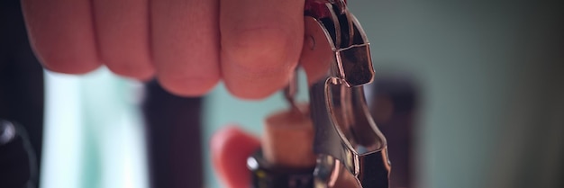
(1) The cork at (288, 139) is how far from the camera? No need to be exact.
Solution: Roughly 366 millimetres
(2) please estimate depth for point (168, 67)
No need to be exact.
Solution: Roughly 356 millimetres
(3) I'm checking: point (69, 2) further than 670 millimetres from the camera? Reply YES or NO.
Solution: NO
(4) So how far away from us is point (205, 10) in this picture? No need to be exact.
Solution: Roughly 337 millimetres
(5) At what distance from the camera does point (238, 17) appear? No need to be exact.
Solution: Roughly 323 millimetres
